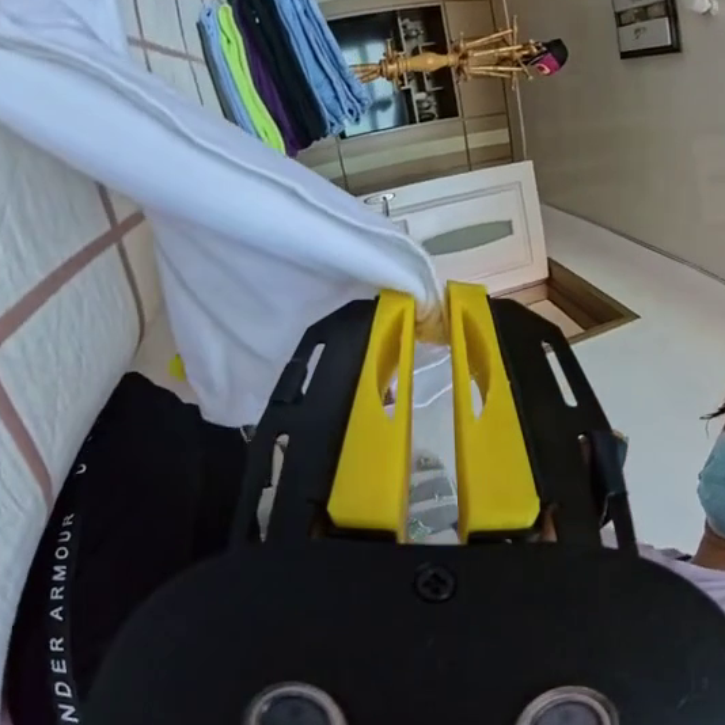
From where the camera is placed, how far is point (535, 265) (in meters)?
2.337

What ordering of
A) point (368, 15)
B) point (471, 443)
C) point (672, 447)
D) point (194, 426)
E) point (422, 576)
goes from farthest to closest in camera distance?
1. point (368, 15)
2. point (672, 447)
3. point (194, 426)
4. point (471, 443)
5. point (422, 576)

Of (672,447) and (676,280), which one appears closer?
(672,447)

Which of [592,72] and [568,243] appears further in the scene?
[568,243]

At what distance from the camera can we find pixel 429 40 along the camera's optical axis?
2722 millimetres

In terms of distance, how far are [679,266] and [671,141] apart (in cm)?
79.9

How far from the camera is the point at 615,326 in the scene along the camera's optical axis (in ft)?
5.460

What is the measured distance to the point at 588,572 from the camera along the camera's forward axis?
0.048 metres

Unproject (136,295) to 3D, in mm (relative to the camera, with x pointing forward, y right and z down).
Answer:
(304, -200, -50)

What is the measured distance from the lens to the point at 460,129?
10.398 feet

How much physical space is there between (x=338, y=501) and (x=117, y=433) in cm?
33.3

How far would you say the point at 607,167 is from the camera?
2186 mm

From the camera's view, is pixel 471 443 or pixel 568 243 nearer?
pixel 471 443

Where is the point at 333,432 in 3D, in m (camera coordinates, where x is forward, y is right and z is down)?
(0.081, -0.006, 0.015)

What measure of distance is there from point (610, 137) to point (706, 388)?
77.10 inches

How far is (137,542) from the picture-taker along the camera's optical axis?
0.292 m

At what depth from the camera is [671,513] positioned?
2.969 feet

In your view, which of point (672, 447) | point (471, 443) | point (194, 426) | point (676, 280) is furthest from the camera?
point (676, 280)

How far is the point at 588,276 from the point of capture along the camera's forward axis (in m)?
2.135

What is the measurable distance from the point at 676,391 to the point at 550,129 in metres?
2.620

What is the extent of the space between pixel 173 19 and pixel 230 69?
0.208 m

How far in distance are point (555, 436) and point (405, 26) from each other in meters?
4.042

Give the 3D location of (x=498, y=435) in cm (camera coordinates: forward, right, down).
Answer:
(7.6, 2.8, 1.6)
